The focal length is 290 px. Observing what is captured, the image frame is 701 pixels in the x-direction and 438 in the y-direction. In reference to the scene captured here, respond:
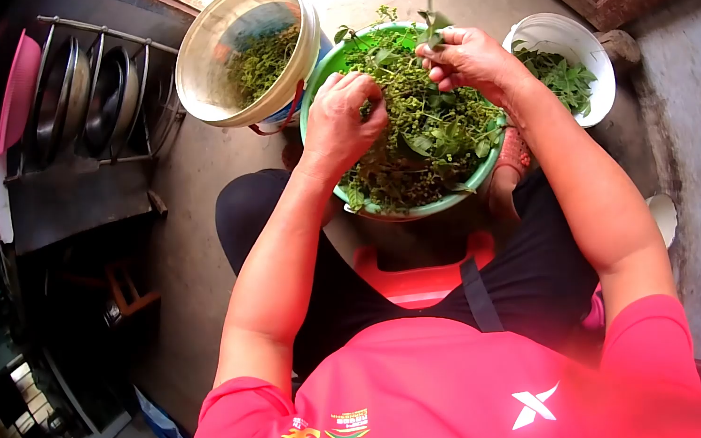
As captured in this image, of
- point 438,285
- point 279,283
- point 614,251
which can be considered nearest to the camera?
point 614,251

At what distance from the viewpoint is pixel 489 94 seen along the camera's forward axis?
26.1 centimetres

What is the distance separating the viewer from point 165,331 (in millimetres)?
1090

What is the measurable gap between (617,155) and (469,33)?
29.37 inches

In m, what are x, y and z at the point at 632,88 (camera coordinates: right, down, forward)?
(0.839, -0.434, 0.489)

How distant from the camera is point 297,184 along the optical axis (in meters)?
0.310

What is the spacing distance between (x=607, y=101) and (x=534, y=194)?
0.315 m

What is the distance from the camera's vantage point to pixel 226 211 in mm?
362

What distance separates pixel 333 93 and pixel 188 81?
0.423 m

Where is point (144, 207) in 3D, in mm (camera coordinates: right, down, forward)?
(-875, -63, 987)

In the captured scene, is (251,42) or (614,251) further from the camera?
(251,42)

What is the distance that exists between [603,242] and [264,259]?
349 millimetres

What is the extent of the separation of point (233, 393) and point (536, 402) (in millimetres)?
252

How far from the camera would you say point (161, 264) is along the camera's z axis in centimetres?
102.9

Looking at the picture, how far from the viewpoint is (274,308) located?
0.297 m

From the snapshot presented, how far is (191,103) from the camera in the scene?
19.35 inches

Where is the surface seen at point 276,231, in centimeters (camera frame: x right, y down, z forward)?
(-8.0, 1.3, 30.6)

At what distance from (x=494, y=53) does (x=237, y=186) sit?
1.141ft

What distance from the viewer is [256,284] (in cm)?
29.9

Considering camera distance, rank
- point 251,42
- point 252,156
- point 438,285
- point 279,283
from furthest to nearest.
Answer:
point 252,156, point 251,42, point 438,285, point 279,283

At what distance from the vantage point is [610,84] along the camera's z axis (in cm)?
35.4
